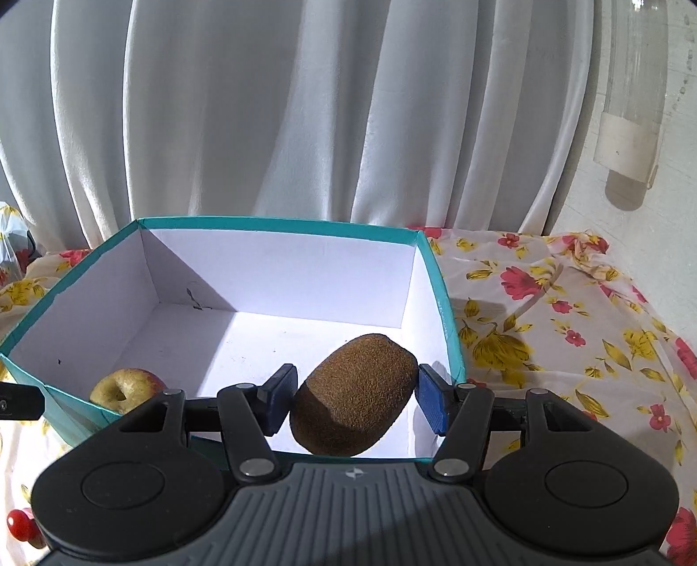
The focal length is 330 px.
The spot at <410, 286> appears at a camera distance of 0.30 m.
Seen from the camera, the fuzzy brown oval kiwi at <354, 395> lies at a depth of 0.12 m.
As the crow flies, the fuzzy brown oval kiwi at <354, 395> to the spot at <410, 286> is 0.19 m.
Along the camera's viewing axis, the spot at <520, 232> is 0.56 m out.
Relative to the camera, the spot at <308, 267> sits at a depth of 0.30 m.
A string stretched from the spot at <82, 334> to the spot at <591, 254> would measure 0.65 m.
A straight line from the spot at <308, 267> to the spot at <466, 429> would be 0.25 m long.
